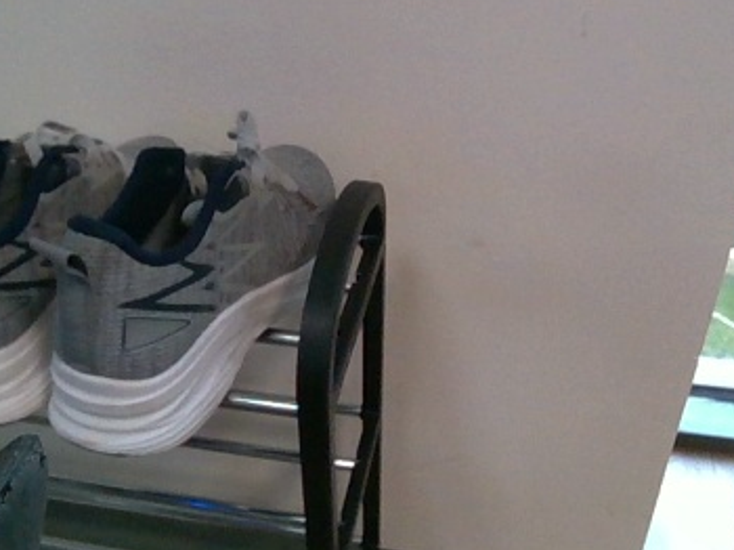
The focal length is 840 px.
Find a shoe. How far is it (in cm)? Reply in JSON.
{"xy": [173, 280], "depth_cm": 38.0}
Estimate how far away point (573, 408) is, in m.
0.677
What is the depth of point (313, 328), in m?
0.422
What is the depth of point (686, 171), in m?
0.549
